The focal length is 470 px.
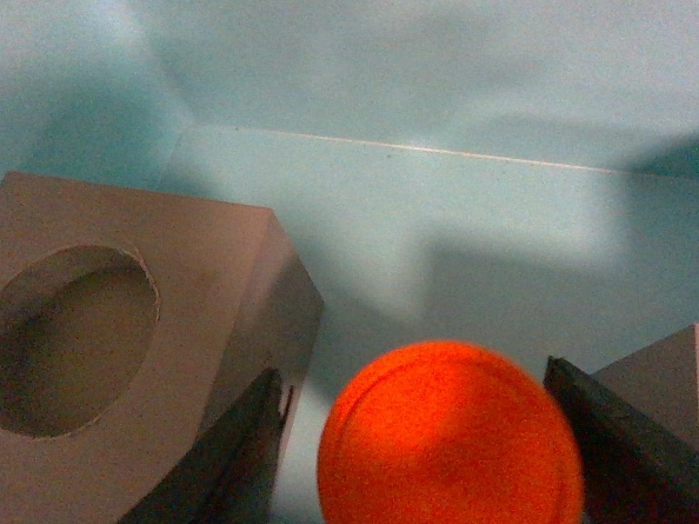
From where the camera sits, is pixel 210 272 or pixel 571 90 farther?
pixel 571 90

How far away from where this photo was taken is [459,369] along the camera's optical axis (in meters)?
0.08

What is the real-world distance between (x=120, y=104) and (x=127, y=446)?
0.17 meters

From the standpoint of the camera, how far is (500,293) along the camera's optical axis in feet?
0.67

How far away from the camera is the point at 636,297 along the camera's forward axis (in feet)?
0.64

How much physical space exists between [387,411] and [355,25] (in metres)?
0.16

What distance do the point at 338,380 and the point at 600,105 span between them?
0.16 metres

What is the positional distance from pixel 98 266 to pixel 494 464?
124mm

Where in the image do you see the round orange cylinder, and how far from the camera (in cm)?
(451, 446), 8.0 cm

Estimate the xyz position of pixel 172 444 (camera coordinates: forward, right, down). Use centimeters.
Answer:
(10.8, -4.1, 4.2)

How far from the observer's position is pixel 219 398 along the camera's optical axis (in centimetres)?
11.7

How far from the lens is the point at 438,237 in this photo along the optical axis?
21.9 centimetres

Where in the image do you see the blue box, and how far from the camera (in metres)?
(390,74), 0.207 metres

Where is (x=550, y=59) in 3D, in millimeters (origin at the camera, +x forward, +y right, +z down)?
(182, 78, -79)

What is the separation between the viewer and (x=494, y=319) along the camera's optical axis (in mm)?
199

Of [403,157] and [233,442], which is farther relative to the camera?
[403,157]

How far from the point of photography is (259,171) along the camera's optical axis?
0.25m

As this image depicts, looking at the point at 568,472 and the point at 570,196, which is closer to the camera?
the point at 568,472

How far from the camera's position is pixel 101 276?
14.2cm
